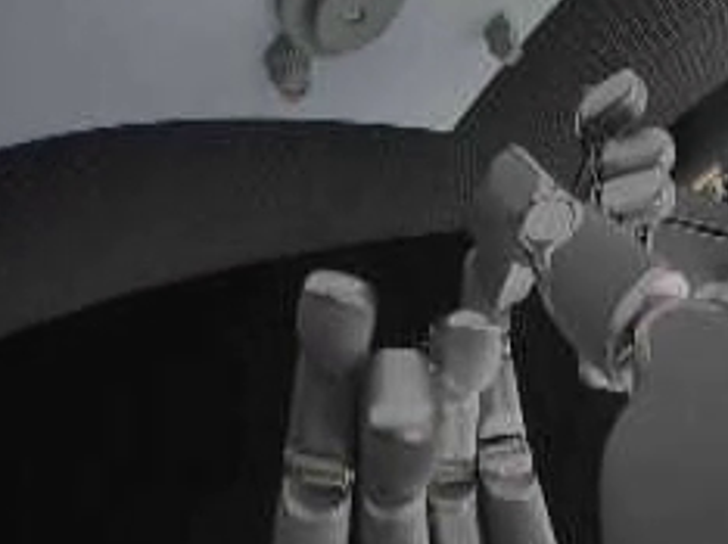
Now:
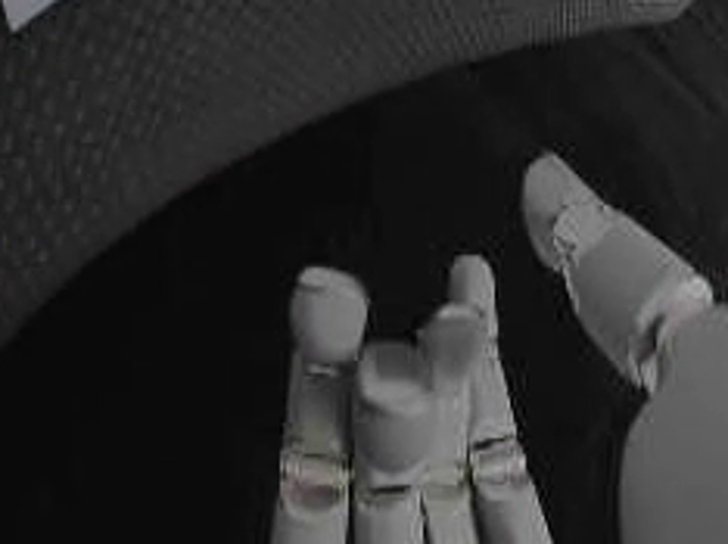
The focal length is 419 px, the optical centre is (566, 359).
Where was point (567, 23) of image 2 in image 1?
[409, 227]
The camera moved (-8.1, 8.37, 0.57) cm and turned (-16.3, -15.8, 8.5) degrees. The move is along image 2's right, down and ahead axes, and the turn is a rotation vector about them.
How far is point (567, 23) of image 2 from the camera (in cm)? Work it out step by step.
Same point in image 1: (409, 227)
Lens distortion: too large to triangulate
Depth by eye ~ 42.1 cm
